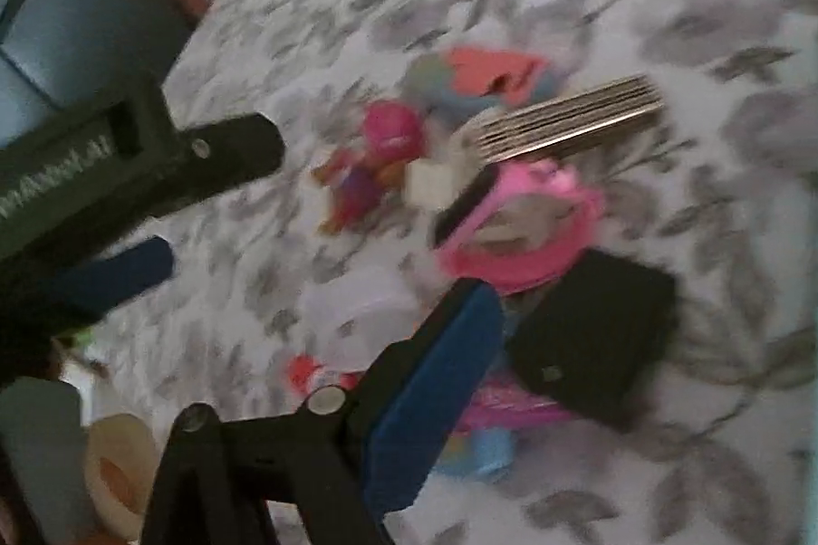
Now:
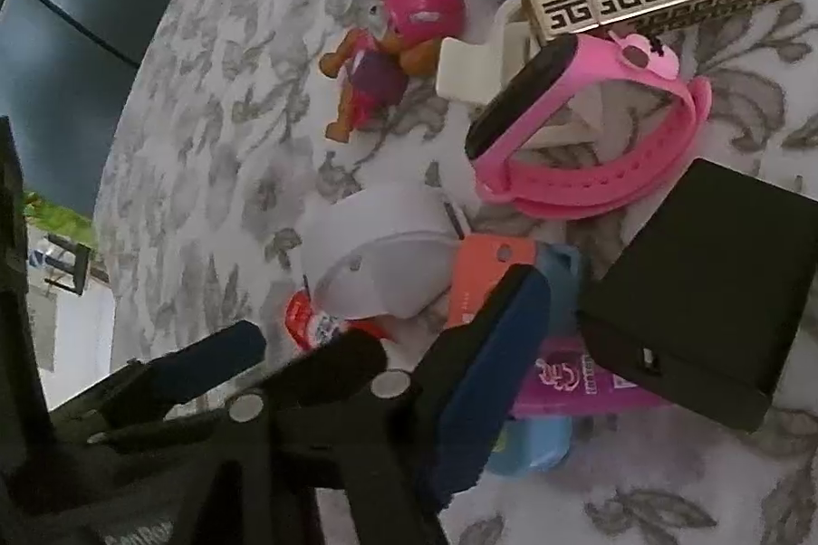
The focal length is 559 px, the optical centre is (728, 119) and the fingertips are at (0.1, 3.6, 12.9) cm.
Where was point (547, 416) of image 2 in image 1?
[492, 431]
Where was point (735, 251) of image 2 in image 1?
[607, 304]
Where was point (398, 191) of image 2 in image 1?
[376, 273]
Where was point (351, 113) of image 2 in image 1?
[340, 216]
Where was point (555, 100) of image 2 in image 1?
[488, 207]
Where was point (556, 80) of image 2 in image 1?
[488, 193]
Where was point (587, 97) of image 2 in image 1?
[518, 204]
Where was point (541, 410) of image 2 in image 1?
[485, 424]
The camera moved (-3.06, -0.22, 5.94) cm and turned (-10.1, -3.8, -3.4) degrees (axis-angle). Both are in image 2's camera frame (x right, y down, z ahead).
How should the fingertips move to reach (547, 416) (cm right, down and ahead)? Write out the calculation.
Same point in image 1: (492, 431)
Lens distortion: too large to triangulate
Depth by eye ≈ 12.7 cm
Right of the camera ≈ -4.8 cm
Down from the camera ≈ 7.9 cm
Offset = (right, down, depth) − fingertips = (-4.8, 7.9, 12.7) − (0.1, 3.6, 12.9) = (-4.9, 4.3, -0.2) cm
Between the fingers? no
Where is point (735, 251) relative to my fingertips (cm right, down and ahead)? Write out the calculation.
Same point in image 1: (607, 304)
Lens distortion: too large to triangulate
Depth by eye ≈ 11.7 cm
Right of the camera = (x − centre x) × depth / focal length = (735 − 728) × 11.7 / 559 = 0.1 cm
Down from the camera = (y − centre y) × depth / focal length = (251 − 119) × 11.7 / 559 = 2.8 cm
Offset = (right, down, depth) − fingertips = (0.1, 2.8, 11.7) − (0.1, 3.6, 12.9) = (0.0, -0.8, -1.2) cm
Between the fingers? maybe
